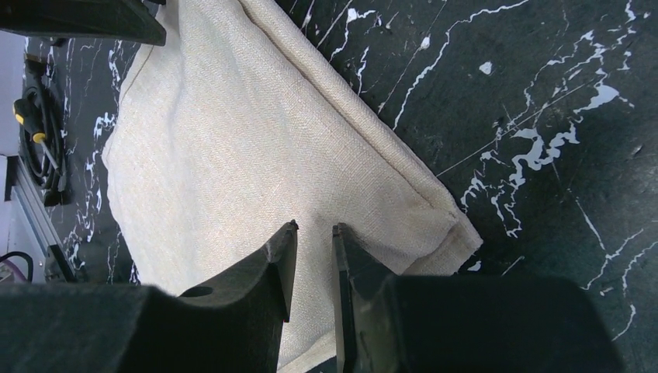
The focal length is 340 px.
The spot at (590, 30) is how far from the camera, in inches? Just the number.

4.1

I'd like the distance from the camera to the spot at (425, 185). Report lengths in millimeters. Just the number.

137

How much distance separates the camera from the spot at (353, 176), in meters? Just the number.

0.150

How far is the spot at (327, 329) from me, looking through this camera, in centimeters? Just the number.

16.5

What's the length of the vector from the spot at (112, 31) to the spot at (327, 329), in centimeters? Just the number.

20.8

